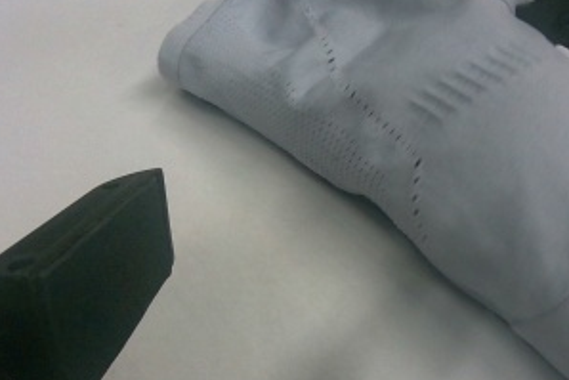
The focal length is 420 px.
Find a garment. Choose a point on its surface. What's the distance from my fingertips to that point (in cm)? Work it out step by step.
Where the fingertips would meet: at (374, 196), depth: about 11.2 cm
Garment: at (365, 52), depth: about 19.2 cm
Ahead = object depth - fingertip depth = 19.2 - 11.2 = 8.0 cm
Right of the fingertips: about 0.4 cm
Down from the fingertips: about -6.2 cm
Straight-line distance = sqrt(ahead^2 + right^2 + down^2) = sqrt(8.0^2 + 0.4^2 + (-6.2)^2) = 10.1 cm
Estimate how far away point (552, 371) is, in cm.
18.2
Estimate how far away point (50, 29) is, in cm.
25.3
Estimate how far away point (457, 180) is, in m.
0.167
